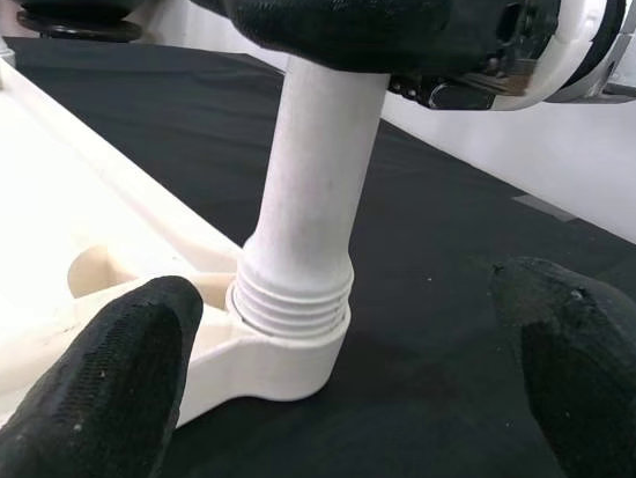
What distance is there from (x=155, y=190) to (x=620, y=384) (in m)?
0.261

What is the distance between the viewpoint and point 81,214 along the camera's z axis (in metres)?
0.280

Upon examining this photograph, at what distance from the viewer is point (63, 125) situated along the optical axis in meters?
0.363

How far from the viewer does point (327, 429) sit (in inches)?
7.78

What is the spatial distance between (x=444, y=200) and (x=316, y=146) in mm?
323

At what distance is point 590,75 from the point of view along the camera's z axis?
0.169 metres

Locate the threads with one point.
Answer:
[290, 299]

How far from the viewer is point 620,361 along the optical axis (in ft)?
0.213

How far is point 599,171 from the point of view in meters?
0.479

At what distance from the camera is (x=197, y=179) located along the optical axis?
1.193ft

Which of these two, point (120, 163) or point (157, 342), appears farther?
point (120, 163)

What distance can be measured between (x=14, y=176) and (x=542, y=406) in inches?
13.04

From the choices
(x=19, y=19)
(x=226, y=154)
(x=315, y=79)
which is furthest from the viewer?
(x=19, y=19)

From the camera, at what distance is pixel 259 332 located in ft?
0.604

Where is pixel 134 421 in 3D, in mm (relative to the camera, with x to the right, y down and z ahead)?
(-27, 27, 69)

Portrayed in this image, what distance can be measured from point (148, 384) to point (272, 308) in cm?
10.5

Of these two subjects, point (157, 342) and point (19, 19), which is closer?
point (157, 342)

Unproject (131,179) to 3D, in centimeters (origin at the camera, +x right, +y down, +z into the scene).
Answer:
(-12.1, -3.8, 30.2)
